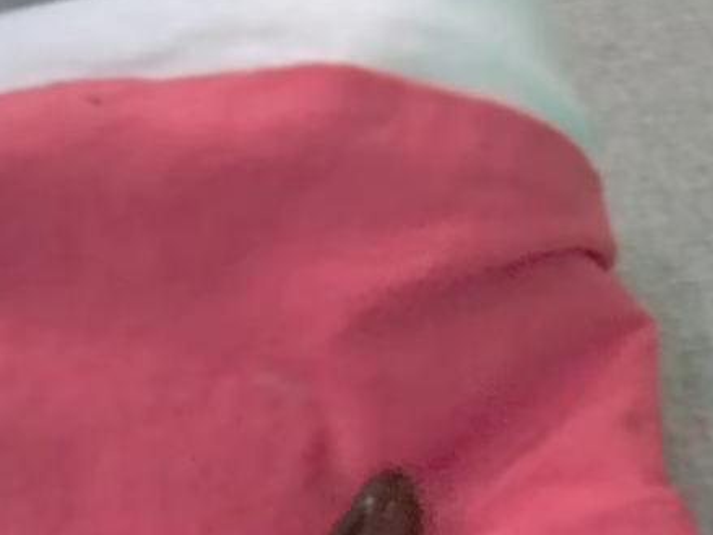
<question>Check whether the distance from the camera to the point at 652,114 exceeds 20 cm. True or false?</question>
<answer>False</answer>
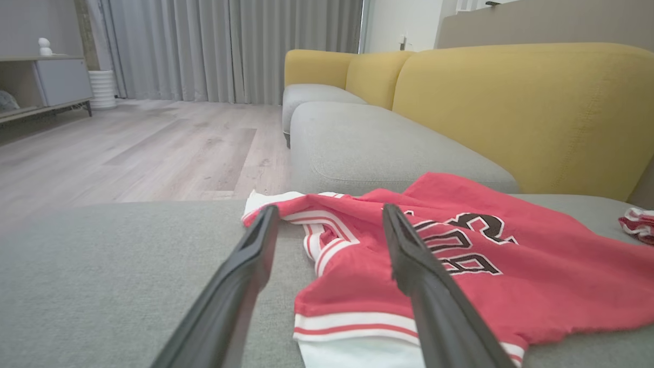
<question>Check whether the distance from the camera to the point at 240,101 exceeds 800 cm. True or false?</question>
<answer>False</answer>
